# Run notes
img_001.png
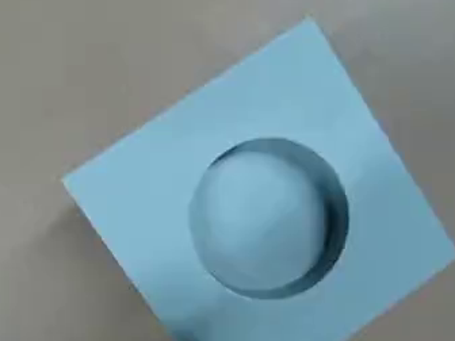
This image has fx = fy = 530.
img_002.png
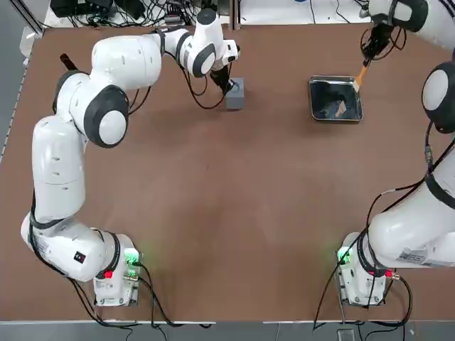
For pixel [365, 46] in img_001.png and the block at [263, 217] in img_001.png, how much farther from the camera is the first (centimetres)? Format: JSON {"estimate_cm": 7.8}
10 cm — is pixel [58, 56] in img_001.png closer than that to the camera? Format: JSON {"estimate": false}
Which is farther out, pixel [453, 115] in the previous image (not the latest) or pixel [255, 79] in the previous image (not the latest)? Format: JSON {"estimate": "pixel [453, 115] in the previous image (not the latest)"}
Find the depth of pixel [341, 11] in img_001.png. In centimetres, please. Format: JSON {"estimate_cm": 24.9}
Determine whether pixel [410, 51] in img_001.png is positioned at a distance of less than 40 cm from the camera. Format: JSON {"estimate": true}
